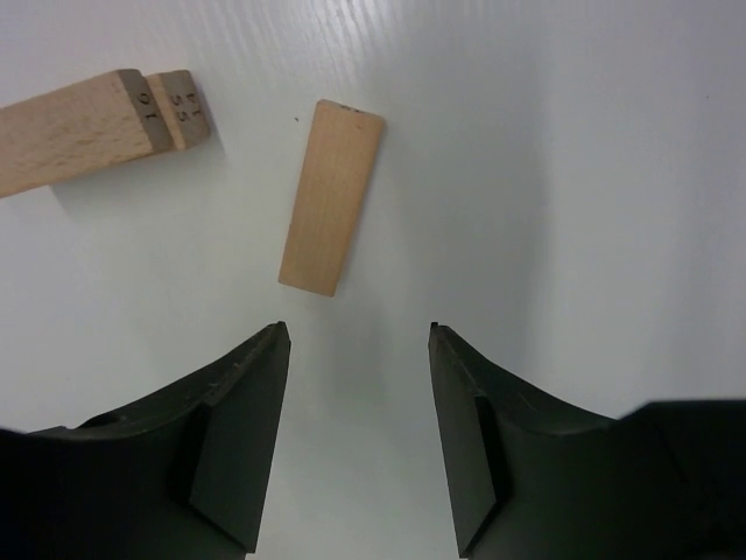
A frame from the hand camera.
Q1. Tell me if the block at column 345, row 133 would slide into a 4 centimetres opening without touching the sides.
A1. Yep.

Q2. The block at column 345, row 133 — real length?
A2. 7.6 centimetres.

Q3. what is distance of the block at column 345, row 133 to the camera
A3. 16.7 centimetres.

